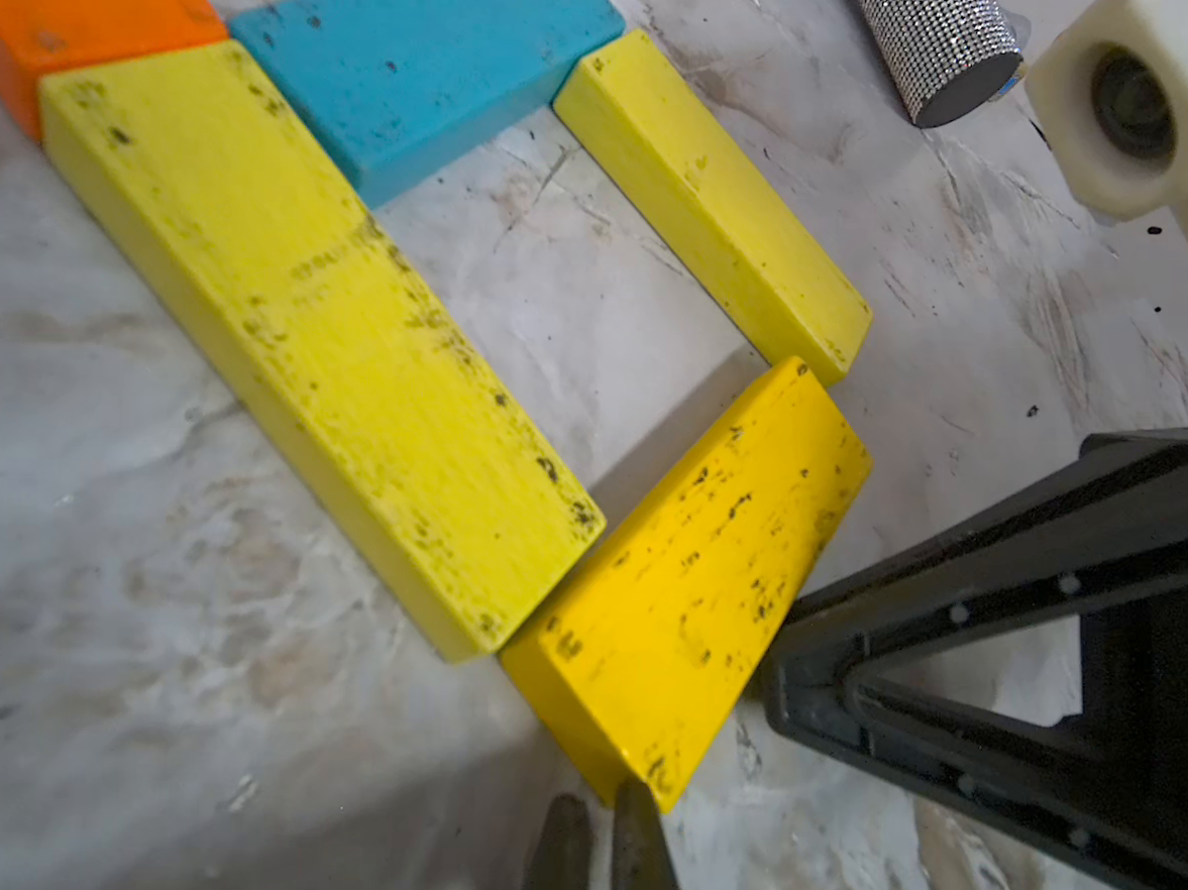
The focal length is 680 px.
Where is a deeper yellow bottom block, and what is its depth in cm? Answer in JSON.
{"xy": [688, 613], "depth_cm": 10.8}
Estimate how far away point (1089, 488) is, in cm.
11.7
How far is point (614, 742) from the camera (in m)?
0.094
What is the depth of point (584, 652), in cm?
9.7
